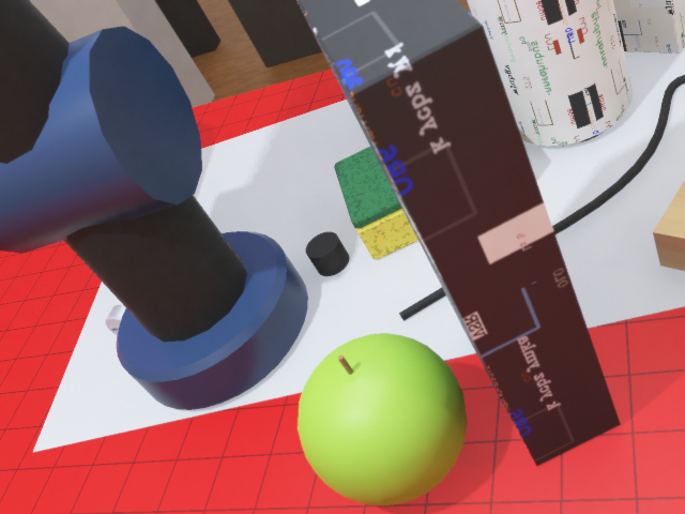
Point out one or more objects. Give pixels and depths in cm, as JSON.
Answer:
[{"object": "box", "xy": [471, 203], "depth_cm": 23.4}, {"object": "cap", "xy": [328, 254], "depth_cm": 45.5}]

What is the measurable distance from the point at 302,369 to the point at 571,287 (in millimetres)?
193

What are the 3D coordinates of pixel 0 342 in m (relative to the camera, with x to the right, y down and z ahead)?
(-0.246, 0.061, 0.572)

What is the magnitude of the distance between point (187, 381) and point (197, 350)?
1.7 cm

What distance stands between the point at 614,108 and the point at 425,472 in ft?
0.813

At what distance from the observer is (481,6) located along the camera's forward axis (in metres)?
0.409

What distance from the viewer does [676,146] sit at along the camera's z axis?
41.9 cm

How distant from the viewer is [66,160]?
0.334 meters

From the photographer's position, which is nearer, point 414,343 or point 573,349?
point 573,349

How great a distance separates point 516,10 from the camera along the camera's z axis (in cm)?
39.6

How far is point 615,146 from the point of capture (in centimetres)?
43.9

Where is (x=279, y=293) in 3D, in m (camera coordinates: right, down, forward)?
(-0.034, 0.020, 0.424)

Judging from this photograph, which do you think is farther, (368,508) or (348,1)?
(368,508)

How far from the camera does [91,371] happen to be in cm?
50.1

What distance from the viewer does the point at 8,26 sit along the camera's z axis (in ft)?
1.018

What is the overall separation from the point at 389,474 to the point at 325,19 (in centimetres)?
17.0

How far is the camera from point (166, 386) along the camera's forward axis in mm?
417

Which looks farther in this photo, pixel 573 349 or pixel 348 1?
pixel 573 349
